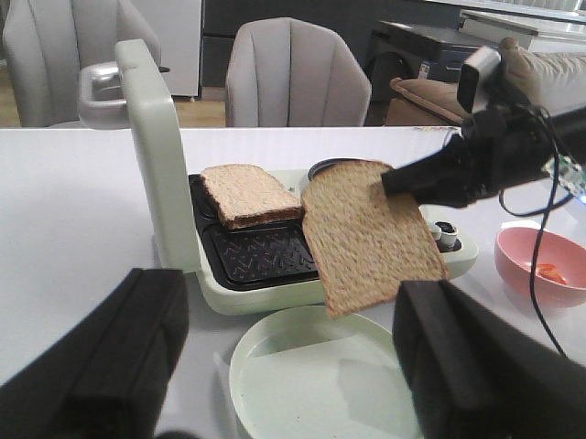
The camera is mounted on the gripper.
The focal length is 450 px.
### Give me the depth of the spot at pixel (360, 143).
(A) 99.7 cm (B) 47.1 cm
(A)

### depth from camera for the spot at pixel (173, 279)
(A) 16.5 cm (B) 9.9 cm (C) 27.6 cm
(B)

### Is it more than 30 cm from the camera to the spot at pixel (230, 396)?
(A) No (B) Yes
(B)

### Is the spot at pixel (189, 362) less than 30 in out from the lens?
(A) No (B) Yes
(B)

